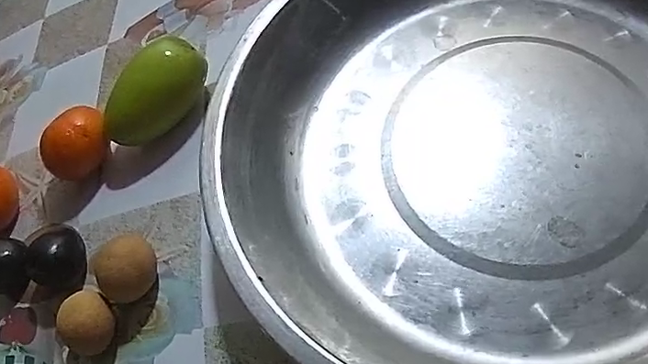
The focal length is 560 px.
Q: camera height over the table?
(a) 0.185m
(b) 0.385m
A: a
